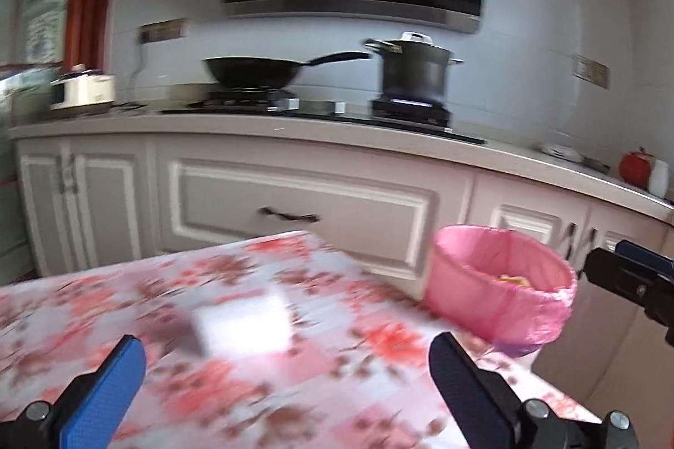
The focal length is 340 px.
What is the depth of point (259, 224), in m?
0.79
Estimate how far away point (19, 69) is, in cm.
103.3
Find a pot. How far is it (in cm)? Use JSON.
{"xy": [415, 64], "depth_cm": 73.2}
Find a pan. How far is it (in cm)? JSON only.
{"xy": [234, 72], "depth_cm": 86.8}
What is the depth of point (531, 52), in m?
0.85
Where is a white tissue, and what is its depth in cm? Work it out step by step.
Location: (244, 326)
Edge pixels: (197, 340), (290, 317)
Size in the image = √((290 − 197)² + (340 − 317)²) = 96 px
Physical size ≈ 9.0 cm
Distance = focal length × physical size / size in the image = 340 × 9.0 / 96 = 31.9 cm
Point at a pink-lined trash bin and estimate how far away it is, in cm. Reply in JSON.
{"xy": [517, 318], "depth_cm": 34.1}
